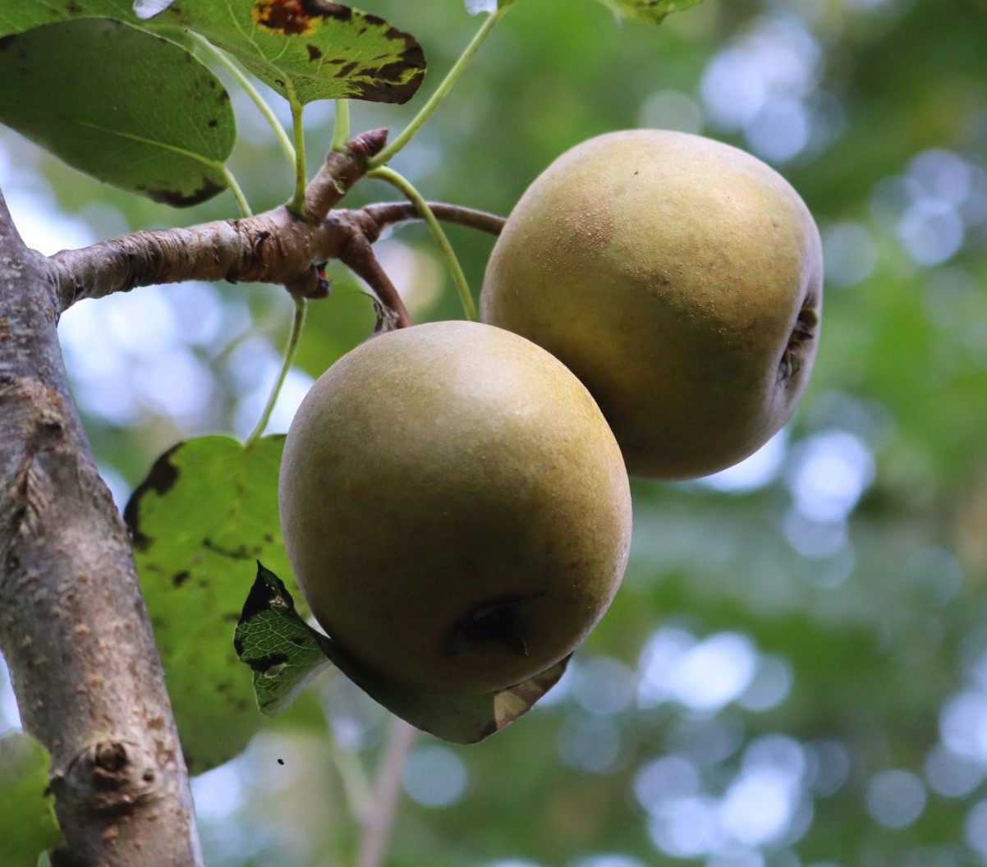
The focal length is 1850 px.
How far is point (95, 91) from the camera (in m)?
0.323
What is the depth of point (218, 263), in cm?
30.4
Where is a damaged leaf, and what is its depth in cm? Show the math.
Position in the image: (314, 651)
Endpoints: (237, 630), (518, 716)
Span in pixels = sqrt((518 - 237)^2 + (716 - 630)^2) = 294 px
Actual span ≈ 4.6 cm
Distance from the camera = focal length * actual span / span in pixels = 1850 * 4.6 / 294 = 28.9 cm
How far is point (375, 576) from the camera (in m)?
0.276
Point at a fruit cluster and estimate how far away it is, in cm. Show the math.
Position in the image: (552, 410)
Endpoints: (335, 639), (777, 174)
Span in pixels = sqrt((777 - 335)^2 + (639 - 174)^2) = 642 px
Actual span ≈ 10.2 cm
Distance from the camera = focal length * actual span / span in pixels = 1850 * 10.2 / 642 = 29.4 cm
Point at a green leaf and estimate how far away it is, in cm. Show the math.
Position in the image: (208, 578)
Endpoints: (201, 770), (210, 436)
Span in pixels = sqrt((210 - 201)^2 + (770 - 436)^2) = 334 px
Actual span ≈ 6.5 cm
Distance from the camera = focal length * actual span / span in pixels = 1850 * 6.5 / 334 = 36.0 cm
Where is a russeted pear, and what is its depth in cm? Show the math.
Position in the image: (454, 508)
Endpoints: (398, 331), (511, 682)
Span in pixels = sqrt((511 - 398)^2 + (682 - 331)^2) = 369 px
Actual span ≈ 5.6 cm
Distance from the camera = focal length * actual span / span in pixels = 1850 * 5.6 / 369 = 28.1 cm
